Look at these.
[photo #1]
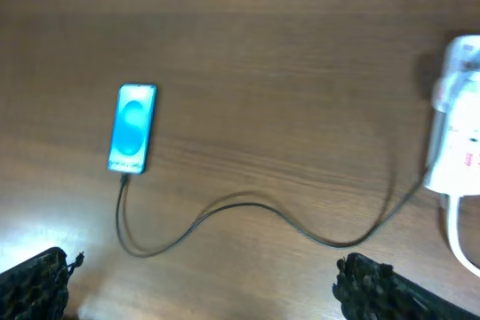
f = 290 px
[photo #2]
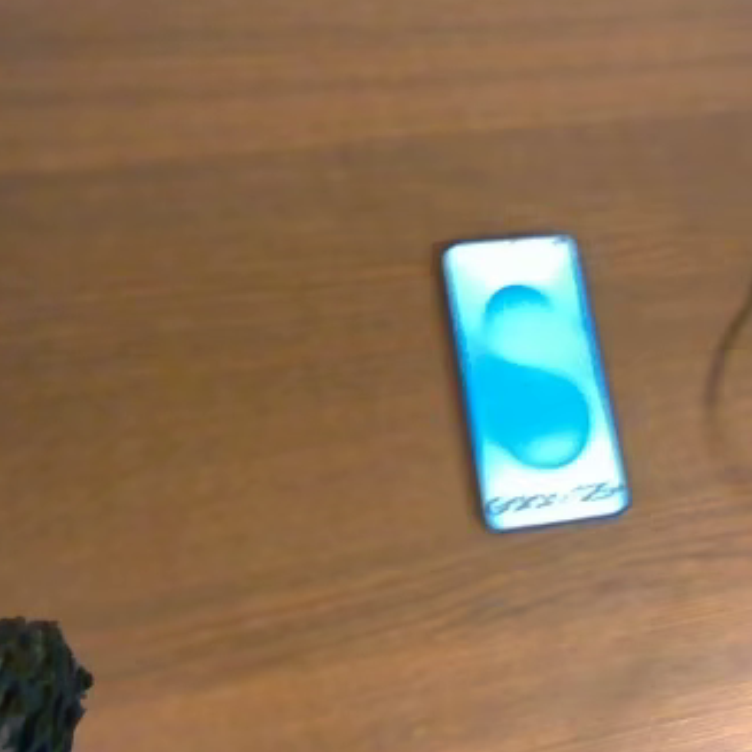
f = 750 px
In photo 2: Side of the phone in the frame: right.
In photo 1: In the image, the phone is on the left.
